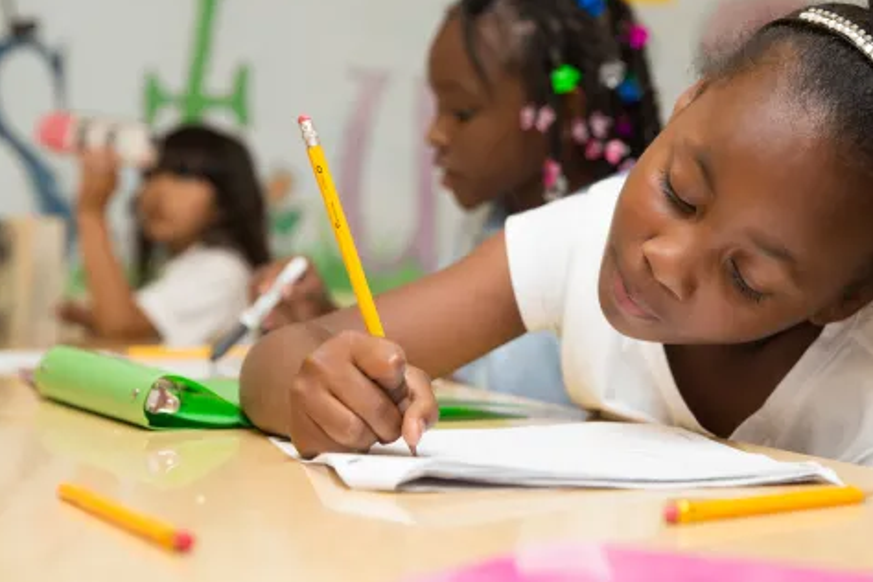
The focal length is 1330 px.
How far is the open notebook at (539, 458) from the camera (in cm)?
60.6
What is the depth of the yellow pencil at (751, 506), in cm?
52.6
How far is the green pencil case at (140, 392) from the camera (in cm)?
77.1
